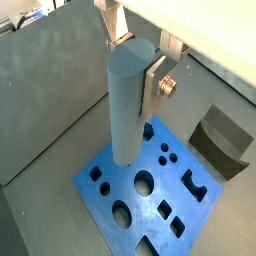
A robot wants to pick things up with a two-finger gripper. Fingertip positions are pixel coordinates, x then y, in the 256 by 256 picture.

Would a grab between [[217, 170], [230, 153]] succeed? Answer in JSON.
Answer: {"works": true}

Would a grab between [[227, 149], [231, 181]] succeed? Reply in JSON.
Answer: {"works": true}

